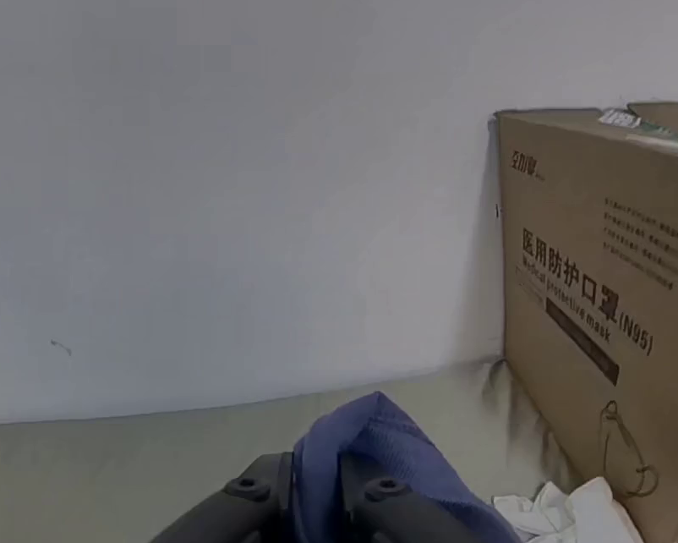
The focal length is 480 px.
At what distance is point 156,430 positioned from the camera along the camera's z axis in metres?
0.892

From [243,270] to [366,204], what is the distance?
0.842 ft

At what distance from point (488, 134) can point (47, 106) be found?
80.7 cm

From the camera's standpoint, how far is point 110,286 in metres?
0.871

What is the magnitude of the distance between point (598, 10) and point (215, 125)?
752 millimetres

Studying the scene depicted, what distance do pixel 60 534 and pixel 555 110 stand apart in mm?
1148

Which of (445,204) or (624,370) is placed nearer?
(624,370)

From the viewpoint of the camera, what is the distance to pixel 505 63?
780 mm

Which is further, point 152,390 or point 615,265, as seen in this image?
point 152,390

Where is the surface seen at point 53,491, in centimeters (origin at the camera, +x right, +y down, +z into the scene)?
(-51.7, 40.9, 72.2)

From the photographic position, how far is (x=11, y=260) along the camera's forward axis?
834 millimetres

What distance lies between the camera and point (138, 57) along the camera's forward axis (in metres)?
0.727

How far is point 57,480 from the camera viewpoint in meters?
0.752

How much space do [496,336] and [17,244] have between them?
1.008m

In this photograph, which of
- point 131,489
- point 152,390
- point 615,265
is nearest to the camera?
point 615,265

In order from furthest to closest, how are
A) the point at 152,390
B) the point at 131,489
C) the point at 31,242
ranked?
the point at 152,390
the point at 31,242
the point at 131,489

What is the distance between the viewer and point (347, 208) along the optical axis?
85.8 cm

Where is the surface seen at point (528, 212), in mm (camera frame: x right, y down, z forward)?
(316, -96, 758)

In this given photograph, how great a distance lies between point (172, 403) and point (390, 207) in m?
0.613

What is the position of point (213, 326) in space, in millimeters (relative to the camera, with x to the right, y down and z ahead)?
(-245, 108, 918)

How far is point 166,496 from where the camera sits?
71.5cm

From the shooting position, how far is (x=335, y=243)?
880mm
